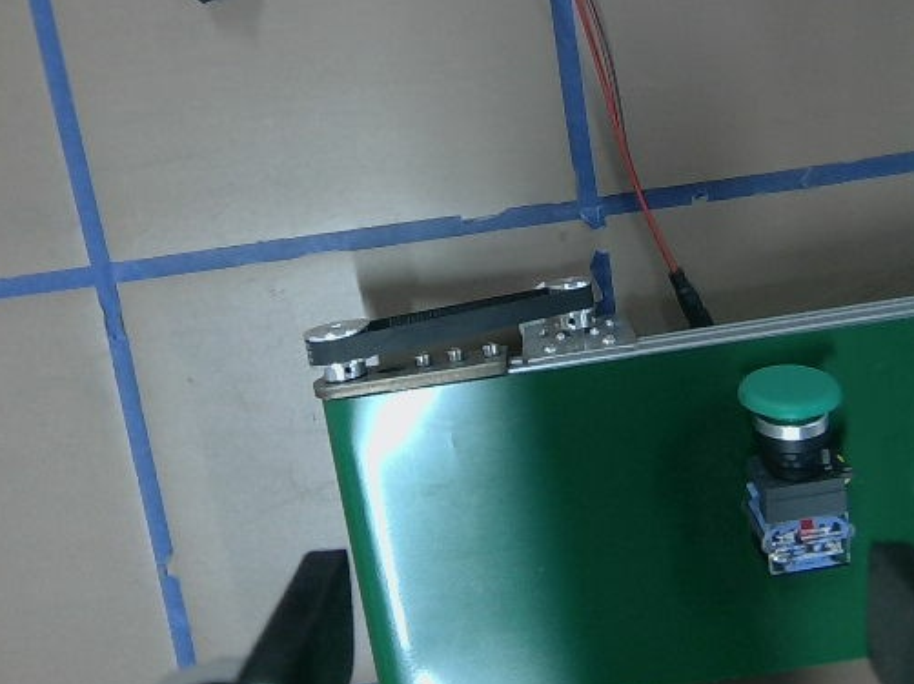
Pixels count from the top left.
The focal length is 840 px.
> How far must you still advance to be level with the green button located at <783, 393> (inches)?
6.6 inches.
